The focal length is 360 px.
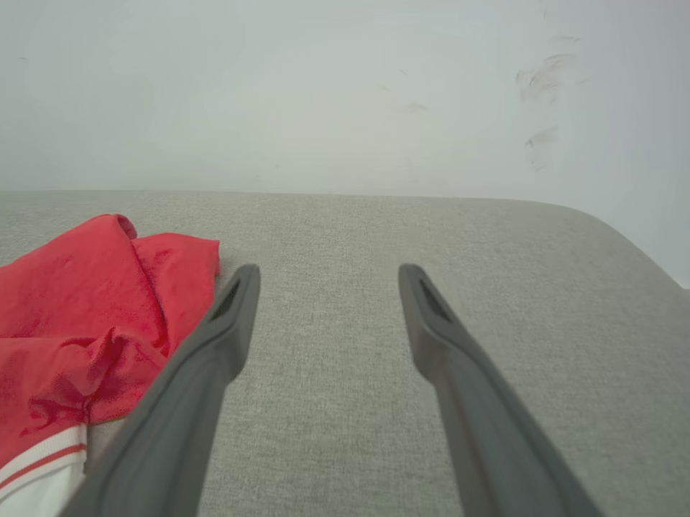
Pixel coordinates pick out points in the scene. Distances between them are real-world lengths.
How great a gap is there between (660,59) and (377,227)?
530mm

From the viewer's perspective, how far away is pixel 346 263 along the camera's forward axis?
12.12 inches

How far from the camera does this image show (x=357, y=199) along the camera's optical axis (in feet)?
1.445

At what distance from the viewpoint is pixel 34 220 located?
14.65 inches

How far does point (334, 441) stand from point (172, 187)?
629 millimetres

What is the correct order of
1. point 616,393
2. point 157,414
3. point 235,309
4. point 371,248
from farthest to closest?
point 371,248, point 616,393, point 235,309, point 157,414

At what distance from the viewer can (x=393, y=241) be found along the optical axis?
34.3 centimetres

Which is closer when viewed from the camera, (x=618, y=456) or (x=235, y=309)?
(x=235, y=309)

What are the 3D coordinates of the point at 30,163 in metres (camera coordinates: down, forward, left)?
(-0.190, 0.645, 0.625)

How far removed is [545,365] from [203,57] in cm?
60.8

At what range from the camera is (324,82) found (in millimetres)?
552

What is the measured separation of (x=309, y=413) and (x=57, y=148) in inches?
29.27

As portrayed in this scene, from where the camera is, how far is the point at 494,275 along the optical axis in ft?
1.002

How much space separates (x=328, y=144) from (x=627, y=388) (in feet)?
1.709

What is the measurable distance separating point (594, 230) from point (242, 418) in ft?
1.314

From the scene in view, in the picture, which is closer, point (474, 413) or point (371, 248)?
point (474, 413)

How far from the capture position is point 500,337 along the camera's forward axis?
25.0 cm

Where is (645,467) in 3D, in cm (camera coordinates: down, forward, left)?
(10.8, 17.9, -15.4)

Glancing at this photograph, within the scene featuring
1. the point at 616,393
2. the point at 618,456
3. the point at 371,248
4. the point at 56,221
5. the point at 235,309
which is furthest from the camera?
the point at 56,221

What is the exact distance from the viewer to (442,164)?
62.1 cm

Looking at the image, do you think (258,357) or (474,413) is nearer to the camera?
(474,413)

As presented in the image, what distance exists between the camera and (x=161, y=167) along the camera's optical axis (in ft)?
2.105

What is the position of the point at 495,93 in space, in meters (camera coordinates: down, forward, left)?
(-0.258, 0.553, -0.236)
